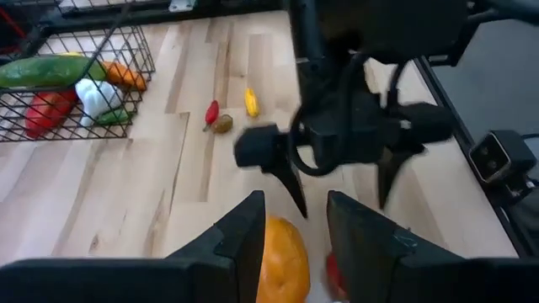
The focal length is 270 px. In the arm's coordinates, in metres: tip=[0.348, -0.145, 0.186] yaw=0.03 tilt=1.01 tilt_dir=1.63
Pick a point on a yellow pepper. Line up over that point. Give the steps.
Yellow pepper: pixel (251, 103)
Spot straight below the gripper: (294, 283)
Error right in the picture ≈ -0.050 m
Error up in the picture ≈ 0.252 m
Picture right, in the arm's axes = (cos(yaw), sin(yaw)) = (cos(0.03), sin(0.03)) = (1.000, 0.030)
Picture up, in the arm's axes = (-sin(yaw), cos(yaw)) = (-0.030, 1.000)
Move = error right × picture right + error up × picture up = -0.050 × (1.000, 0.030) + 0.252 × (-0.030, 1.000) = (-0.058, 0.251) m
Goal = tip + move = (0.348, -0.145) + (-0.058, 0.251) = (0.290, 0.106) m
Distance to move = √((-0.058)² + 0.251²) = 0.258 m
Lined up before moving (within 0.02 m)? 0.258 ≥ 0.02, so no
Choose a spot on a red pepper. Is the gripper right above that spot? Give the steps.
Red pepper: pixel (212, 112)
Spot straight below the gripper: (294, 283)
Error right in the picture ≈ -0.107 m
Error up in the picture ≈ 0.238 m
Picture right, in the arm's axes = (cos(yaw), sin(yaw)) = (cos(0.03), sin(0.03)) = (1.000, 0.030)
Picture up, in the arm's axes = (-sin(yaw), cos(yaw)) = (-0.030, 1.000)
Move = error right × picture right + error up × picture up = -0.107 × (1.000, 0.030) + 0.238 × (-0.030, 1.000) = (-0.114, 0.235) m
Goal = tip + move = (0.348, -0.145) + (-0.114, 0.235) = (0.234, 0.090) m
Distance to move = √((-0.114)² + 0.235²) = 0.261 m
Lined up (within 0.02 m)? 0.261 ≥ 0.02, so no
